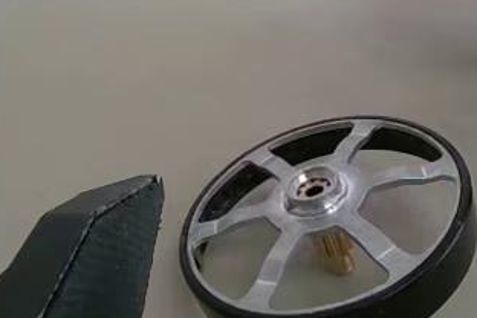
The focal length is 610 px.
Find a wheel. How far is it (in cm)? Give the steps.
Location: (315, 202)
Opposite edges: (190, 286), (472, 192)
Apparent span = sqrt((472 - 190)^2 + (286 - 192)^2) = 297 px
True span: about 7.5 cm
Depth = focal length * true span / apparent span = 610 * 7.5 / 297 = 15.4 cm
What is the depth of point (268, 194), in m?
0.180
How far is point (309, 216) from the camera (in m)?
0.163
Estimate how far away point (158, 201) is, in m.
0.100
